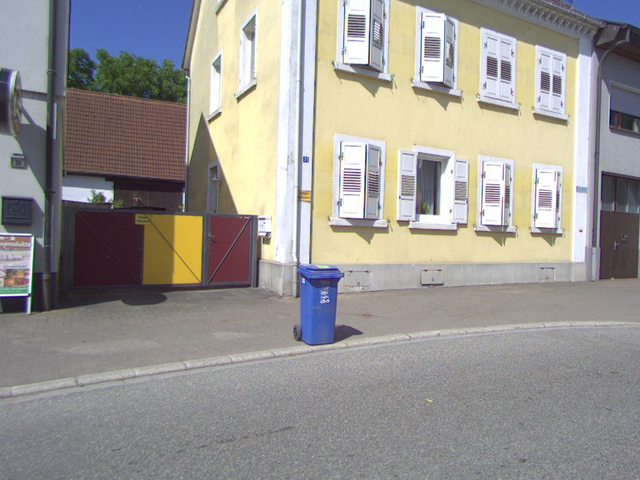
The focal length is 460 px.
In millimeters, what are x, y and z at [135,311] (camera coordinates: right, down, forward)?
(-2804, 1042, 7052)

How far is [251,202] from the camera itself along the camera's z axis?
34.6ft

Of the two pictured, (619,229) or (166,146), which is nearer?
(619,229)

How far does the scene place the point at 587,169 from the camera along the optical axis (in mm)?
13327

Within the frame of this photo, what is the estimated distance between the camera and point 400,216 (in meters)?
10.3

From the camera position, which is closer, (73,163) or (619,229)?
(619,229)

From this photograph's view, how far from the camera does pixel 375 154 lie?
9.87m

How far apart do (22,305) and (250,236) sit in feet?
14.4

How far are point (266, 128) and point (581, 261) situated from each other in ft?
32.5

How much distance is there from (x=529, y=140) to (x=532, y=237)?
100 inches

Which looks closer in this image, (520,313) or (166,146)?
(520,313)

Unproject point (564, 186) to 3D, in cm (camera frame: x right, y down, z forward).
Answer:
(704, -147, 1307)

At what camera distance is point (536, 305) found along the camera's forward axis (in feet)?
27.7

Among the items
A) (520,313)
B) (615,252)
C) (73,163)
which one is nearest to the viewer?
(520,313)

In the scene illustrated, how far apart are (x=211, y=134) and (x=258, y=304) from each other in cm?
733

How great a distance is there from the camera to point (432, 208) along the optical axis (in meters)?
12.4

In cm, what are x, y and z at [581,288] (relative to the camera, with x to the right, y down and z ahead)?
(635, 113, 1106)

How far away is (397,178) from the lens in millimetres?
10214

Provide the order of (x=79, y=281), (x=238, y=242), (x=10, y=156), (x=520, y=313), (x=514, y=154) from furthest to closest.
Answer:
(x=514, y=154), (x=238, y=242), (x=79, y=281), (x=520, y=313), (x=10, y=156)

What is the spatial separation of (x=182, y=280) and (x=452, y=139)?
695 cm

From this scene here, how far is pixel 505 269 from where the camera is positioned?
11.9 m

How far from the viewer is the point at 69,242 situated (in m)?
8.27

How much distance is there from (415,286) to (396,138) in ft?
10.7
